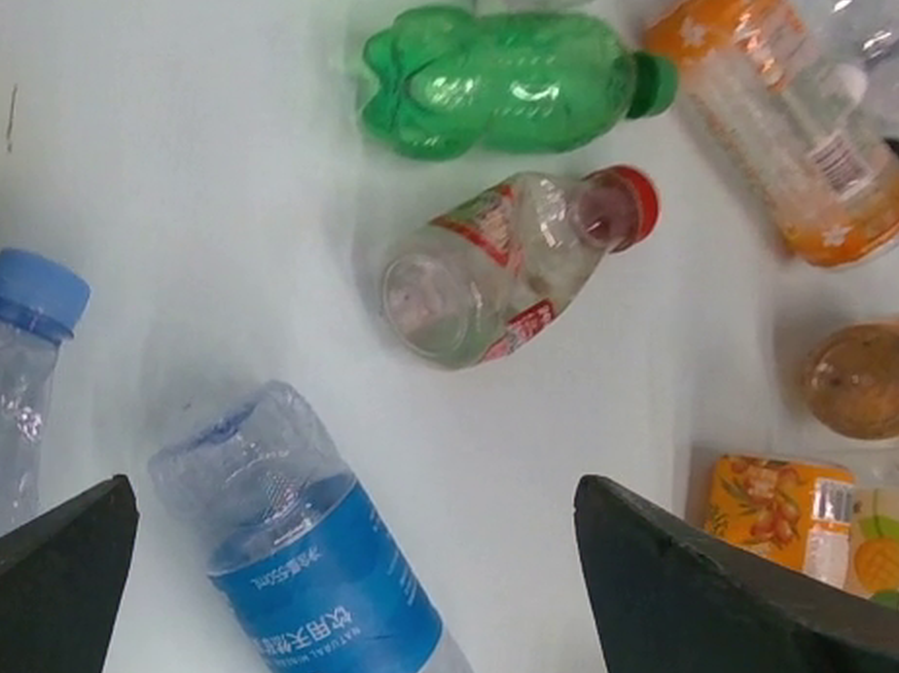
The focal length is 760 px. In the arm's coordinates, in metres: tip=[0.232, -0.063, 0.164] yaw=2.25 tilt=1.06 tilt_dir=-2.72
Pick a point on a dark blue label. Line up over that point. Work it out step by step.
Dark blue label: pixel (339, 617)
Where the gripper would land: (219, 498)
Gap right in the image ≈ 0.038 m
Gap up in the image ≈ -0.039 m
Image right, in the arm's axes = (cos(yaw), sin(yaw)) = (cos(2.25), sin(2.25)) = (-0.628, 0.778)
Image up, in the arm's axes = (-sin(yaw), cos(yaw)) = (-0.778, -0.628)
Move = gap right * image right + gap up * image up = 0.038 * (-0.628, 0.778) + (-0.039) * (-0.778, -0.628) = (0.006, 0.054) m
Goal = tip + move = (0.232, -0.063) + (0.006, 0.054) = (0.238, -0.009) m
Distance to move = sqrt(0.006^2 + 0.054^2) = 0.054 m
Lined up already (within 0.02 m)? 0.054 >= 0.02, so no
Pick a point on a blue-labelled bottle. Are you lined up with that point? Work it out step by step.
Blue-labelled bottle: pixel (312, 574)
Where the gripper would land: (219, 498)
Gap right in the image ≈ 0.028 m
Gap up in the image ≈ -0.025 m
Image right, in the arm's axes = (cos(yaw), sin(yaw)) = (cos(2.25), sin(2.25)) = (-0.628, 0.778)
Image up, in the arm's axes = (-sin(yaw), cos(yaw)) = (-0.778, -0.628)
Move = gap right * image right + gap up * image up = 0.028 * (-0.628, 0.778) + (-0.025) * (-0.778, -0.628) = (0.002, 0.037) m
Goal = tip + move = (0.232, -0.063) + (0.002, 0.037) = (0.234, -0.026) m
Distance to move = sqrt(0.002^2 + 0.037^2) = 0.037 m
Lined up (within 0.02 m)? 0.037 >= 0.02, so no
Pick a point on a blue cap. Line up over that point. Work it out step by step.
Blue cap: pixel (32, 290)
Where the gripper would land: (219, 498)
Gap right in the image ≈ -0.059 m
Gap up in the image ≈ 0.067 m
Image right, in the arm's axes = (cos(yaw), sin(yaw)) = (cos(2.25), sin(2.25)) = (-0.628, 0.778)
Image up, in the arm's axes = (-sin(yaw), cos(yaw)) = (-0.778, -0.628)
Move = gap right * image right + gap up * image up = -0.059 * (-0.628, 0.778) + 0.067 * (-0.778, -0.628) = (-0.015, -0.088) m
Goal = tip + move = (0.232, -0.063) + (-0.015, -0.088) = (0.217, -0.151) m
Distance to move = sqrt((-0.015)^2 + (-0.088)^2) = 0.089 m
Lined up already (within 0.02 m)? 0.089 >= 0.02, so no
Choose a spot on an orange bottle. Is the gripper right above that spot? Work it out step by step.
Orange bottle: pixel (767, 92)
Where the gripper would land: (219, 498)
Gap right in the image ≈ 0.276 m
Gap up in the image ≈ 0.202 m
Image right, in the arm's axes = (cos(yaw), sin(yaw)) = (cos(2.25), sin(2.25)) = (-0.628, 0.778)
Image up, in the arm's axes = (-sin(yaw), cos(yaw)) = (-0.778, -0.628)
Move = gap right * image right + gap up * image up = 0.276 * (-0.628, 0.778) + 0.202 * (-0.778, -0.628) = (-0.330, 0.088) m
Goal = tip + move = (0.232, -0.063) + (-0.330, 0.088) = (-0.098, 0.025) m
Distance to move = sqrt((-0.330)^2 + 0.088^2) = 0.342 m
Lined up (within 0.02 m)? 0.342 >= 0.02, so no
